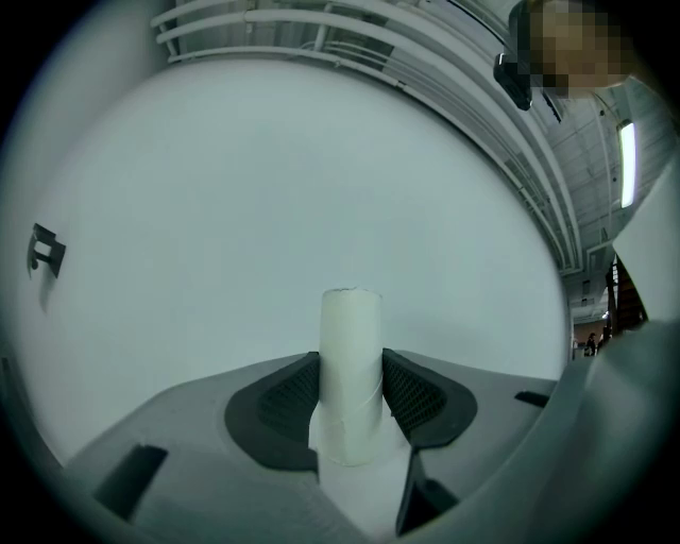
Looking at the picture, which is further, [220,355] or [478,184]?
[478,184]

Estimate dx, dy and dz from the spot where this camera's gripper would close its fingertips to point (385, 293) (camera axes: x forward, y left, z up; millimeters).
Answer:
(218, -78, 6)

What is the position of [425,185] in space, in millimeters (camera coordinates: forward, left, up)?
(487, -285, 300)

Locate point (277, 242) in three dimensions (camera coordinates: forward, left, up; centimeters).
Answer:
(30.2, 13.1, 5.6)

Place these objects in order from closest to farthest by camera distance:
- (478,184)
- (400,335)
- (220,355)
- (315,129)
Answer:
(220,355), (400,335), (315,129), (478,184)

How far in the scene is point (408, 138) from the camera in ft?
1.85

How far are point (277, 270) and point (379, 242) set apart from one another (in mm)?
229

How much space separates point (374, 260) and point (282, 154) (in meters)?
0.38

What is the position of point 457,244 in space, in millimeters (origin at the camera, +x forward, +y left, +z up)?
(452, -366, 85)

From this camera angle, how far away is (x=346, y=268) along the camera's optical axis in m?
0.32

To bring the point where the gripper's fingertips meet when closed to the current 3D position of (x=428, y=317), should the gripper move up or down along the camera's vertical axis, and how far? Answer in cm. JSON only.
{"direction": "down", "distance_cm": 5.5}

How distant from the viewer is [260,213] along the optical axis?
30.9 cm

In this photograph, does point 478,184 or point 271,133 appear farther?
point 478,184

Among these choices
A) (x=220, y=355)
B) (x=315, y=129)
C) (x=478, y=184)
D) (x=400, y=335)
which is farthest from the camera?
(x=478, y=184)

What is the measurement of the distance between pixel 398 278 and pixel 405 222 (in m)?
0.16

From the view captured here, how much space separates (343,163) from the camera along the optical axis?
0.41 meters

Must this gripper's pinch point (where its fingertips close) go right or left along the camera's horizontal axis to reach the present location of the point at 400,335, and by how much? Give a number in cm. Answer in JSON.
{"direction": "right", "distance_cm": 10.8}

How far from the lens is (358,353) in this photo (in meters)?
0.10

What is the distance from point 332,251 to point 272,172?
0.834ft

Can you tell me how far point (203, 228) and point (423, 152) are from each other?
82.8 centimetres

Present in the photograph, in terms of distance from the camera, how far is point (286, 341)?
262 millimetres

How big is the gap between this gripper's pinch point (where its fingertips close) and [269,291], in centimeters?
22.1

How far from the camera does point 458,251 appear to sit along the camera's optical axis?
17.49 inches

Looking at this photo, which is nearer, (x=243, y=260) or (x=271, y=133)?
(x=243, y=260)

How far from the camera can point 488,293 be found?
448 mm

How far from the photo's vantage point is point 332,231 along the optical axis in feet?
1.11

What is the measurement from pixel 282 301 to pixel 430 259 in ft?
1.22
